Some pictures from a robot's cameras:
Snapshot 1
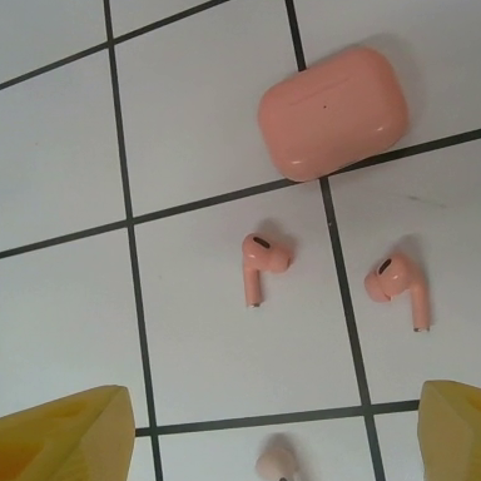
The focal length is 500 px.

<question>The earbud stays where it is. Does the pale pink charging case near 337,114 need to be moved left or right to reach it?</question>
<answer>Left.</answer>
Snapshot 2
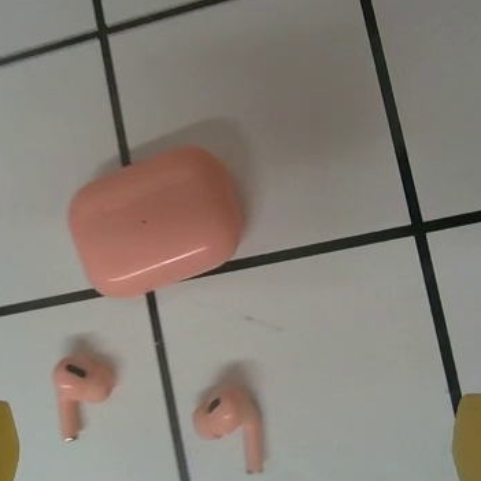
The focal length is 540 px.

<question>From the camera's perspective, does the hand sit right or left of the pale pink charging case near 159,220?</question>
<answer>Right.</answer>
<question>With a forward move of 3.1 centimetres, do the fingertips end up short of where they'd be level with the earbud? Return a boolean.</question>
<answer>True</answer>
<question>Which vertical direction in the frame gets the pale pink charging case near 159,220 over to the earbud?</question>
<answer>Down.</answer>
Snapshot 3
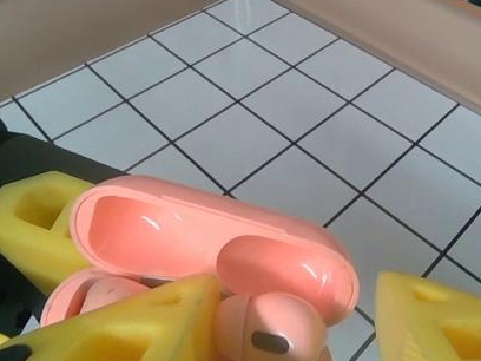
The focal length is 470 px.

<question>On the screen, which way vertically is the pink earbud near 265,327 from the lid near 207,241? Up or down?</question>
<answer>Down.</answer>
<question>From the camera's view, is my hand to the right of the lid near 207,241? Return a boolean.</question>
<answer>True</answer>
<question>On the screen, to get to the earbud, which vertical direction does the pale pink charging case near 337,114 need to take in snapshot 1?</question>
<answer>Down.</answer>
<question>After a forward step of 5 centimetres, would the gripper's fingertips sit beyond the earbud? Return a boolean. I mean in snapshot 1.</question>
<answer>False</answer>
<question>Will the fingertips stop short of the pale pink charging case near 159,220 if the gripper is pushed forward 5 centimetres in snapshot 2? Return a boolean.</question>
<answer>True</answer>
